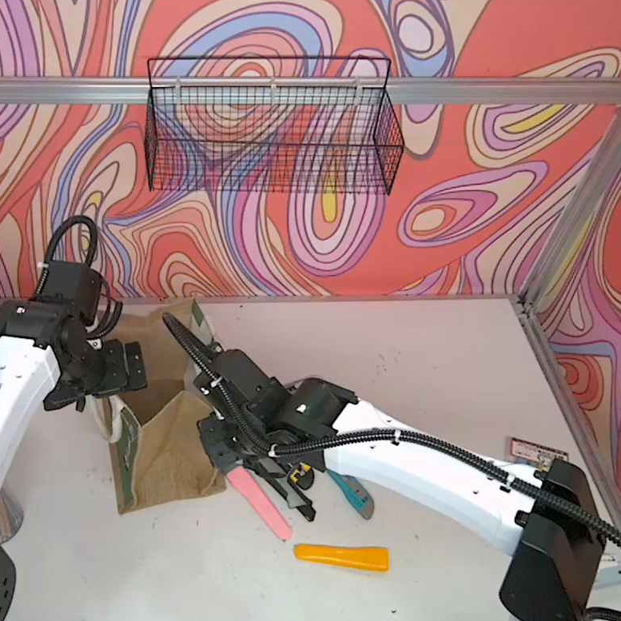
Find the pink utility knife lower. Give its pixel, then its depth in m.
(244, 481), 0.959 m
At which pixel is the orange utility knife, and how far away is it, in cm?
(352, 558), 87.4 cm
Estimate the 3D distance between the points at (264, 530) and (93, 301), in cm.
46.0
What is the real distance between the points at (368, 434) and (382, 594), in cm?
44.7
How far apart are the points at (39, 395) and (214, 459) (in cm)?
25.0
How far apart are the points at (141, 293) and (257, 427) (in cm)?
72.4
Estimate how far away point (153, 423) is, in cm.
77.8
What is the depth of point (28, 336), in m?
0.557
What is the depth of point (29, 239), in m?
1.145
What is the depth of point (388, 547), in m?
0.897
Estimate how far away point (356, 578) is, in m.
0.870
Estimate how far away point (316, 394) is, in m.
0.602
